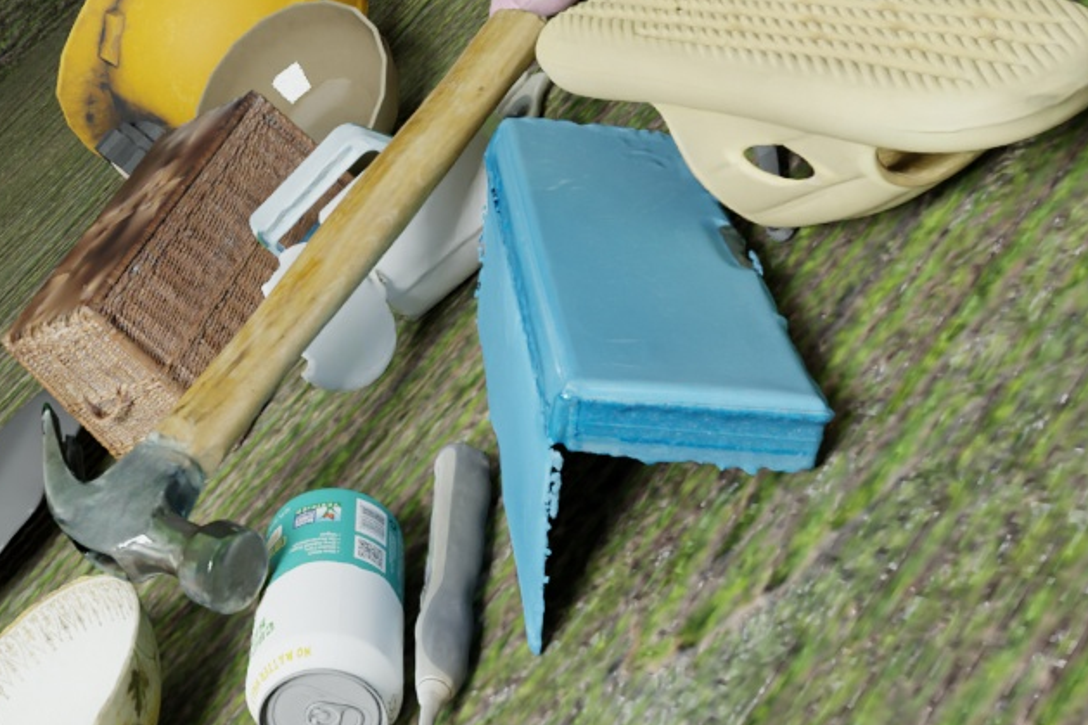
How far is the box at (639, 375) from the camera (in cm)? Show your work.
Edges: (659, 133), (535, 651)
True span across the line of sight: about 20.5 cm
Apparent span = sqrt((659 - 535)^2 + (651 - 133)^2) = 533 px
Focal length: about 1590 px
Distance from the camera = focal length * true span / apparent span = 1590 * 20.5 / 533 = 61.2 cm
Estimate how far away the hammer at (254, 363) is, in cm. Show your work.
Edges: (508, 10), (200, 607)
True span across the line of sight: about 28.9 cm
Apparent span = sqrt((508 - 200)^2 + (607 - 10)^2) = 672 px
Distance from the camera = focal length * true span / apparent span = 1590 * 28.9 / 672 = 68.4 cm
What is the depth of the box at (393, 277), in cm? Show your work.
Edges: (486, 145), (303, 353)
True span across the line of sight: about 13.3 cm
Apparent span = sqrt((486 - 303)^2 + (353 - 145)^2) = 277 px
Distance from the camera = focal length * true span / apparent span = 1590 * 13.3 / 277 = 76.3 cm
